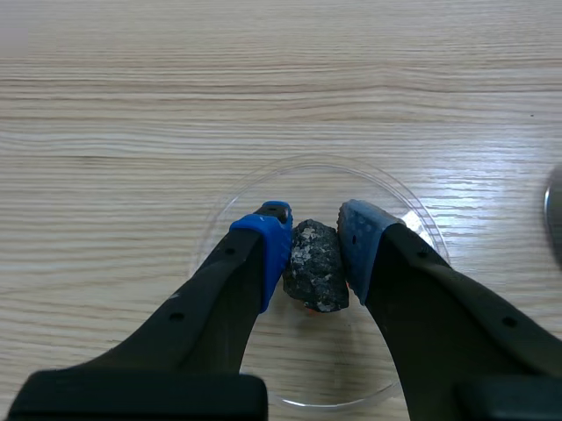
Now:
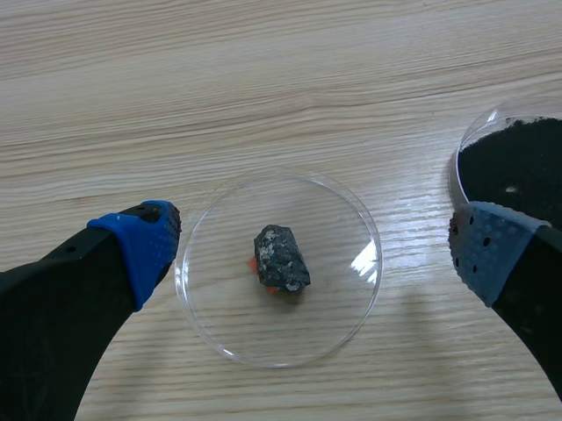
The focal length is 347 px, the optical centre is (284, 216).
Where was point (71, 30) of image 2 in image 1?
out of view
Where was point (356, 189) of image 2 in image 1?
[425, 198]
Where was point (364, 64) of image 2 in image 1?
[452, 40]
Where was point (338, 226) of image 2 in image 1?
hidden
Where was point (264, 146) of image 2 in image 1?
[317, 126]
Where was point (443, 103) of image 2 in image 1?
[547, 105]
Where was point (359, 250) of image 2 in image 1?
hidden
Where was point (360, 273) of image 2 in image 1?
hidden
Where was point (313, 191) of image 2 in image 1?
[371, 192]
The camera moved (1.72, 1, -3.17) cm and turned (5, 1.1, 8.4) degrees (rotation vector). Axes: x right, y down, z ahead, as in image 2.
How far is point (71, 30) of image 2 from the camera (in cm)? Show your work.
Same point in image 1: out of view, so can't triangulate
Estimated depth: about 25.7 cm
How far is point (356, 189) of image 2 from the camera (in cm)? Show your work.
Same point in image 1: (425, 198)
Lens distortion: small
Corrected for the turn = (425, 198) rotated by (-5, -1.1, -8.4) degrees = (415, 209)
Disparity in x = 415 - 356 = 59 px
Pixels from centre = 415 - 284 = 131 px
Depth = (focal length * move right - pixels from centre * move ahead) / disparity = (347 * 1.72 - 131 * (-3.17)) / 59 = (596.84 - (-415.27)) / 59 = 1012.11 / 59 = 17.2 cm
